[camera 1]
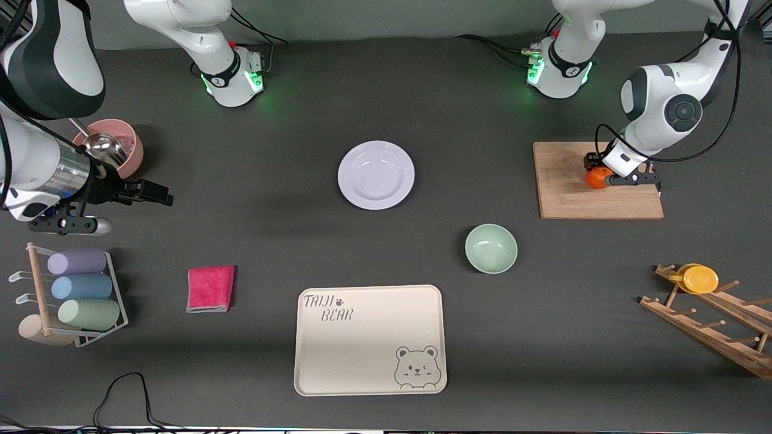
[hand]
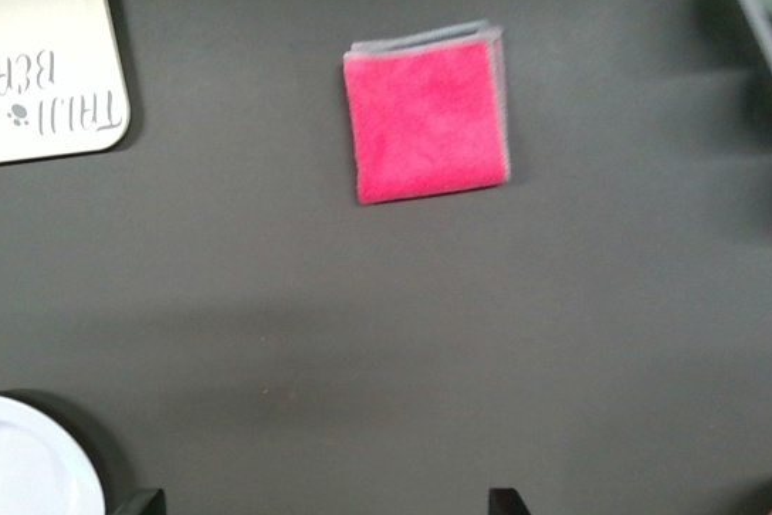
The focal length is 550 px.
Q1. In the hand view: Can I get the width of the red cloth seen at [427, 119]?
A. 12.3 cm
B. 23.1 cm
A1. A. 12.3 cm

